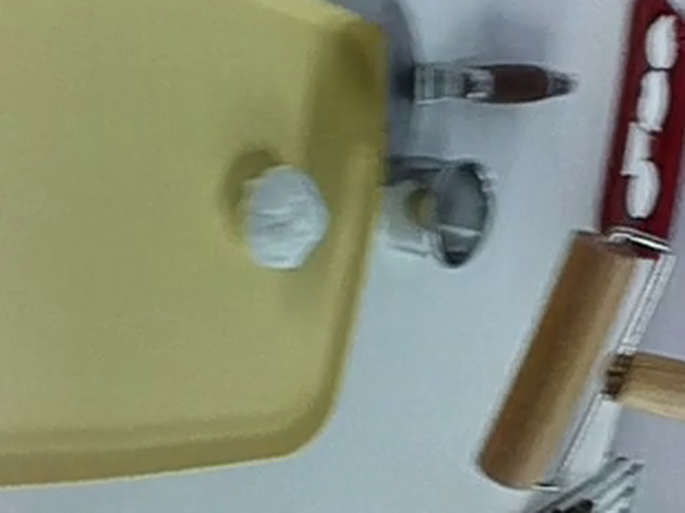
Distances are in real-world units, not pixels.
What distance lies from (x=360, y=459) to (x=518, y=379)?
0.587ft

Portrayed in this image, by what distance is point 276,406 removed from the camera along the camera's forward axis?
0.379 metres

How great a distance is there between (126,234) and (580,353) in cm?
18.4

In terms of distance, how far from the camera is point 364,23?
1.174 feet

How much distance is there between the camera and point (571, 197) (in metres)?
0.576

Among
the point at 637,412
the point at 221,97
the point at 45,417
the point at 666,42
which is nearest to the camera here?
the point at 45,417

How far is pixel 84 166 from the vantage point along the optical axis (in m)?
0.273

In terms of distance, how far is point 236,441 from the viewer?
0.363m

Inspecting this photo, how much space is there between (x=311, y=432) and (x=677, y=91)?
53.2 centimetres

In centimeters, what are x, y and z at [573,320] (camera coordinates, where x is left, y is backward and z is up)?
(-8.8, -27.8, -2.5)

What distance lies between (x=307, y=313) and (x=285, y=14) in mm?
149

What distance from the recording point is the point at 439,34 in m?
0.415

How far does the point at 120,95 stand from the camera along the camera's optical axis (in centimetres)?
27.7

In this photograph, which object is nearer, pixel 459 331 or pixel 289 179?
pixel 289 179

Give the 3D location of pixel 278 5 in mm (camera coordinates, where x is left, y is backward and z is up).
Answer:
(28, -325, 113)

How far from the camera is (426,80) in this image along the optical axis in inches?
16.17

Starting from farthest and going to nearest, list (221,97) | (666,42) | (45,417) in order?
1. (666,42)
2. (221,97)
3. (45,417)

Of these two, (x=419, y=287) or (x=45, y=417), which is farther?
(x=419, y=287)

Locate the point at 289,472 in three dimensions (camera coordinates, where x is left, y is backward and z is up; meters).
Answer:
(0.027, -0.400, -0.118)

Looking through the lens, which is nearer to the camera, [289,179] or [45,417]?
[45,417]

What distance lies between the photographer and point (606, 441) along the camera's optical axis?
784 mm

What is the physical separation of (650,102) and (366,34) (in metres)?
0.409

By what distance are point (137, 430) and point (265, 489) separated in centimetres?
9.9
